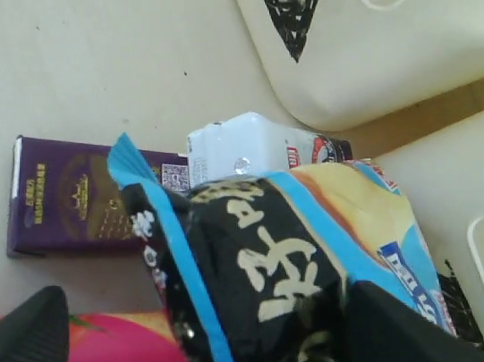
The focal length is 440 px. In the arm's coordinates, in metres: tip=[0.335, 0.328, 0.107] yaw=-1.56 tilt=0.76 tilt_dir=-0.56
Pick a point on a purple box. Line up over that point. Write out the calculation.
Purple box: pixel (67, 207)
Spot straight below the gripper: (210, 314)
Gap right in the image: about -0.027 m
Gap up in the image: about 0.043 m
Image right, in the arm's axes = (cos(yaw), sin(yaw)) = (cos(-1.56), sin(-1.56)) = (0.011, -1.000)
Image up, in the arm's axes = (-sin(yaw), cos(yaw)) = (1.000, 0.011)
Move = gap right * image right + gap up * image up = -0.027 * (0.011, -1.000) + 0.043 * (1.000, 0.011) = (0.043, 0.027) m
New position = tip + move = (0.335, 0.328) + (0.043, 0.027) = (0.378, 0.355) m
Length of the move = sqrt(0.043^2 + 0.027^2) = 0.051 m
Lined up already (within 0.02 m)? 0.051 >= 0.02, so no
